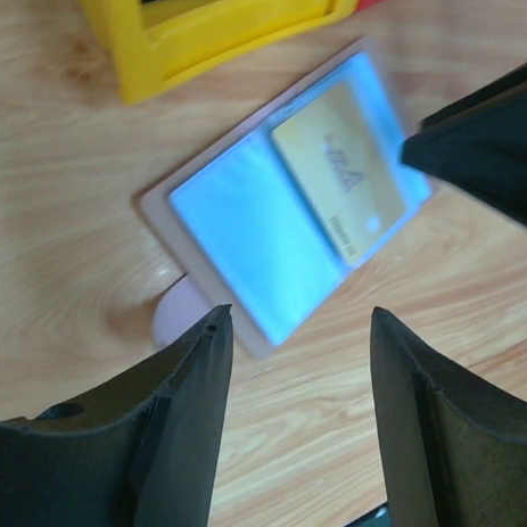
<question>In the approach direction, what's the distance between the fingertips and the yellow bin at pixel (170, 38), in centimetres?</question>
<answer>9.0 centimetres</answer>
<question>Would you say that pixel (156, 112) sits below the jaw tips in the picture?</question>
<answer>No</answer>
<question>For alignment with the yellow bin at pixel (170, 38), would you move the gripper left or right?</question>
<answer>Left</answer>
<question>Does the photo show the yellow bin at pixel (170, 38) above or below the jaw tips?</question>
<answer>Above</answer>
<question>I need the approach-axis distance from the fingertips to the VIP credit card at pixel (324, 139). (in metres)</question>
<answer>0.131 metres</answer>
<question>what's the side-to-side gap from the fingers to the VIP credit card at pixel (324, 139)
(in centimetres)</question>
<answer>Right: 1.2 centimetres</answer>
